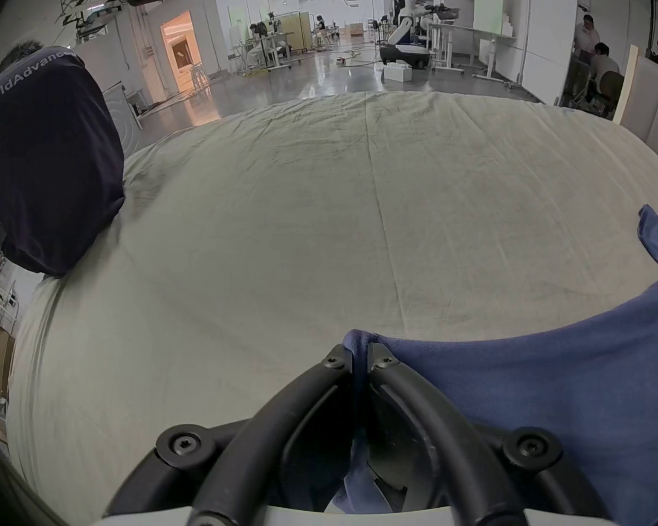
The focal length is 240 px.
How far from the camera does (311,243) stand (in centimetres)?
24.9

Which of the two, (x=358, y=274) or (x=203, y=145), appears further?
(x=203, y=145)

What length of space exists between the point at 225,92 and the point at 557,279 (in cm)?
486.8

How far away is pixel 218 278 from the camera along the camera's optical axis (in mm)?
242

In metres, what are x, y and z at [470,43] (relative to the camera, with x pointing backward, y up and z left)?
(-2.683, 4.069, -2.512)

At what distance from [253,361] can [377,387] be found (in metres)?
0.134

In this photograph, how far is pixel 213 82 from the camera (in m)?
4.462

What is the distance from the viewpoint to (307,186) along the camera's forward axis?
1.017 ft

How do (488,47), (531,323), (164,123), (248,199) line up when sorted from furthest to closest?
(164,123)
(488,47)
(248,199)
(531,323)

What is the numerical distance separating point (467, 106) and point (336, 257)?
517 millimetres

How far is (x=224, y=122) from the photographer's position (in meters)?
0.573

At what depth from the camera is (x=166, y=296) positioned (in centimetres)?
23.8

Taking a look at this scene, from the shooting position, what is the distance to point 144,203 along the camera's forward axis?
386 mm

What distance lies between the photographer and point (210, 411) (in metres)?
0.162

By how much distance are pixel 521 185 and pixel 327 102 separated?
0.489 meters

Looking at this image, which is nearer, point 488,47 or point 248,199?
point 248,199

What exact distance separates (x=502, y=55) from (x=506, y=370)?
13.906ft

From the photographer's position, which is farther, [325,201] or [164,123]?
[164,123]

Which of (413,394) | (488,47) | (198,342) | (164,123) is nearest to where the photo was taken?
(413,394)

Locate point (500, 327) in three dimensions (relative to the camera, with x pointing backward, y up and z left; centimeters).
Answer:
(-16.1, -5.7, -13.7)

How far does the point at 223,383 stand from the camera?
17.6 cm

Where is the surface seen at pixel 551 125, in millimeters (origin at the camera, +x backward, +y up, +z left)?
(-353, 331, -539)

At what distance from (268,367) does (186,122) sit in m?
3.834
